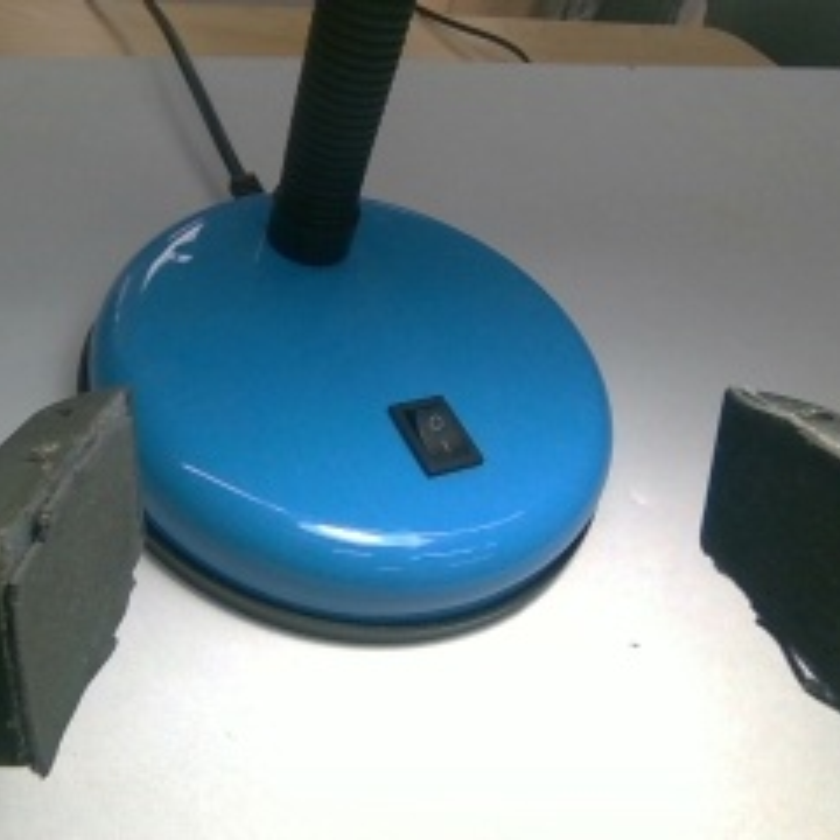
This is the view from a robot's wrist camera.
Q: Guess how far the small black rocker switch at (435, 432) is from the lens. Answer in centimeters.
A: Somewhere near 17.6cm.
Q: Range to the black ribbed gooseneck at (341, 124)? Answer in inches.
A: About 7.2in from the camera.
